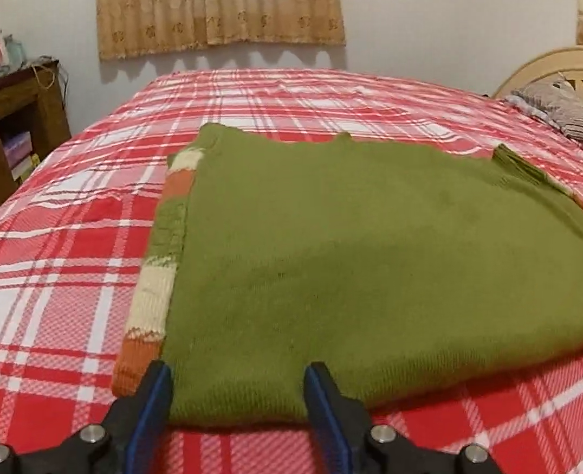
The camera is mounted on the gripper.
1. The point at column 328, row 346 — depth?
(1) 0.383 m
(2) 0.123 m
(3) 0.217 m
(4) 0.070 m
2
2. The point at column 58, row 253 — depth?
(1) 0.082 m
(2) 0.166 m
2
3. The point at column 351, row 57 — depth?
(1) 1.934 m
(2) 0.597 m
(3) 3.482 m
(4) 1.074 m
1
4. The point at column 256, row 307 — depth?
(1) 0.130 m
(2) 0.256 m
1
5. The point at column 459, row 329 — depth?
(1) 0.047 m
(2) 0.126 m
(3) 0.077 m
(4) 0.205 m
2
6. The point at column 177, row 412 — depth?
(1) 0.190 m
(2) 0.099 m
2
